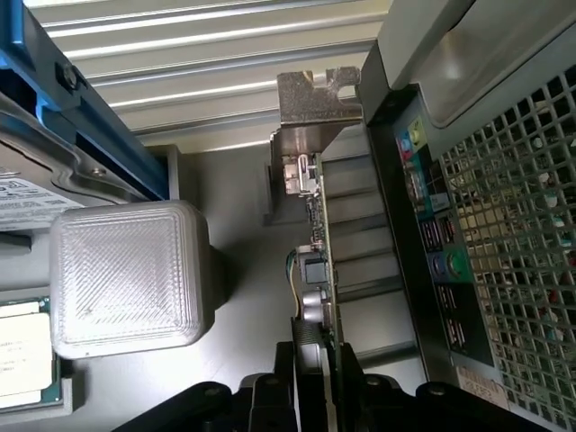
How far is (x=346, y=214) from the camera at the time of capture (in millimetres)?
220

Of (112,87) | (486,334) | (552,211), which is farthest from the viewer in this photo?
(112,87)

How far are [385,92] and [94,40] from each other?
0.19m

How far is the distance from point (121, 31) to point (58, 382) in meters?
0.21

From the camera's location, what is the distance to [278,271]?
20.6 centimetres

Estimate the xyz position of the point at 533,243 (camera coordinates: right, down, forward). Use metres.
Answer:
(0.085, 0.008, 0.121)

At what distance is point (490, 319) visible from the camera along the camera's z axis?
0.15m

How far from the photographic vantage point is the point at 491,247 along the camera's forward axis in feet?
0.47

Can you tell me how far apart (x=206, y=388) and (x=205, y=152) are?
15.4 cm

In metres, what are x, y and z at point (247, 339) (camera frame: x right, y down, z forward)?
(-0.022, 0.067, 0.199)

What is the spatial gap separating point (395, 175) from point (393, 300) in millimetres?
75

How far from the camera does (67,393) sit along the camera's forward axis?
0.18 metres

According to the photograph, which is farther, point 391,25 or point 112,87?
point 112,87

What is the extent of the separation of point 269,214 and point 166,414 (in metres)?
0.14

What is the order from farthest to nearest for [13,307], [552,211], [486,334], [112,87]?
1. [112,87]
2. [13,307]
3. [486,334]
4. [552,211]

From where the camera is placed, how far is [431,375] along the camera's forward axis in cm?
19.1

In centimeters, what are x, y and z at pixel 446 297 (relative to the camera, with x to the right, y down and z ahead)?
(8.4, 4.0, 18.4)

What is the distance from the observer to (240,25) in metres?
0.24

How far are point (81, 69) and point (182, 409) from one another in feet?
0.74

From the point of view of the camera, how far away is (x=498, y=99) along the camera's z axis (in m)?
0.12

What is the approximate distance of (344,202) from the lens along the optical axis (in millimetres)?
221

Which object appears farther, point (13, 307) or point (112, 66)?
point (112, 66)
